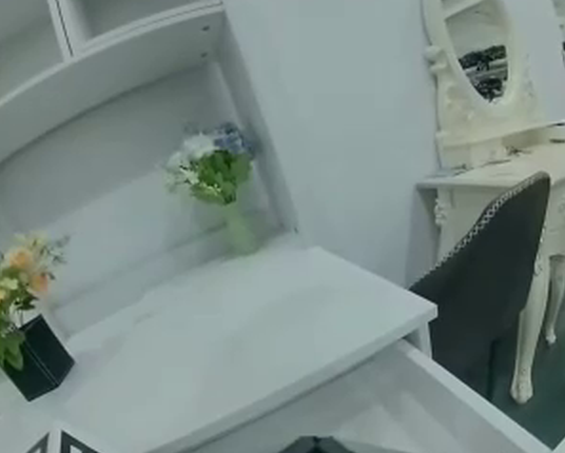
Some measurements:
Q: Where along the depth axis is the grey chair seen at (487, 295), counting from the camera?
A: 42.7 cm
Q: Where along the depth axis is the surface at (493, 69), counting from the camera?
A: 103.5 cm
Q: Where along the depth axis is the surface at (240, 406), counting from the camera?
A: 23.4 cm
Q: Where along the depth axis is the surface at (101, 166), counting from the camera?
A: 71.5 cm
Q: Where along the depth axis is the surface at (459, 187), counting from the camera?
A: 80.3 cm
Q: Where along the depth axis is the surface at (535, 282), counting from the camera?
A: 60.8 cm
